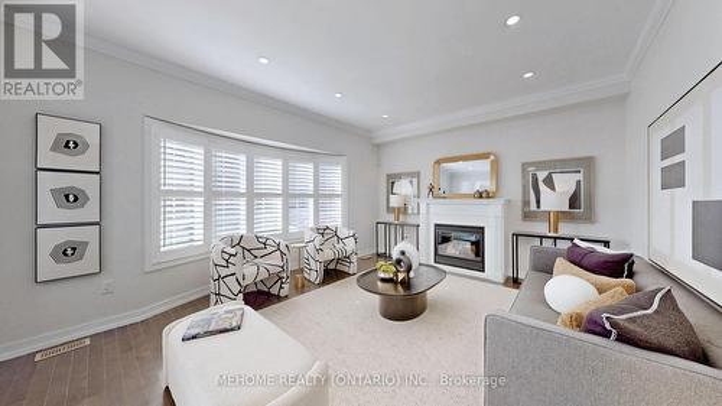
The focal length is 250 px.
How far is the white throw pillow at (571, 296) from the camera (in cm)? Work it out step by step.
Endpoints: (543, 294), (599, 294)
True span ≈ 35.4 cm
Apparent span = 599 - 543 = 56 px
Depth = focal length · true span / apparent span = 250 · 35.4 / 56 = 158.0 cm
